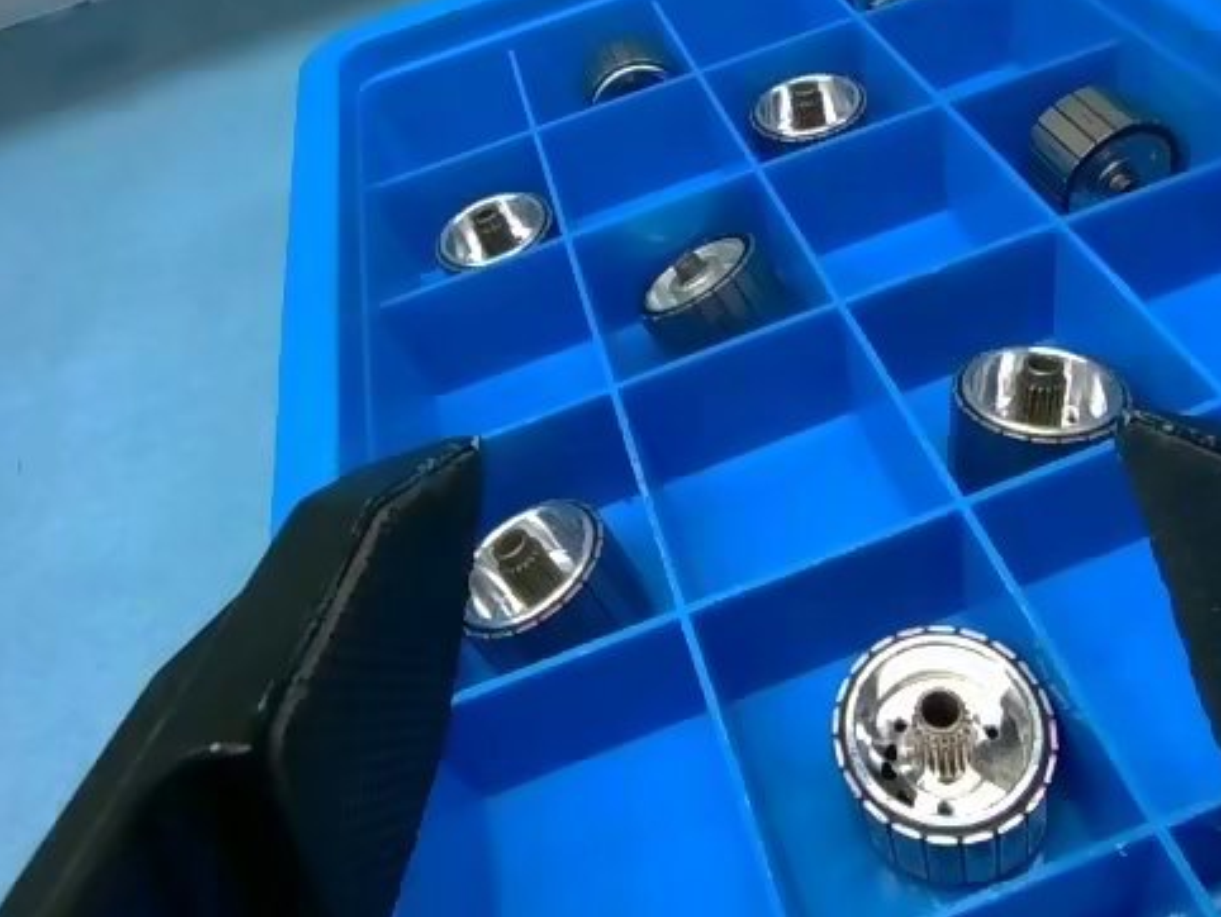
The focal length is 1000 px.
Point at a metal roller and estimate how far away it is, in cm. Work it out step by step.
Position in the image: (943, 718)
Edge pixels: (837, 756), (1057, 756)
Apparent size = 1057 - 837 = 220 px
Actual size ~ 3.4 cm
Distance from the camera = focal length * actual size / apparent size = 1000 * 3.4 / 220 = 15.5 cm
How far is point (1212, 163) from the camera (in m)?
0.218
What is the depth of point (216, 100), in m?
0.471
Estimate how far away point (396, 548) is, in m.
0.079
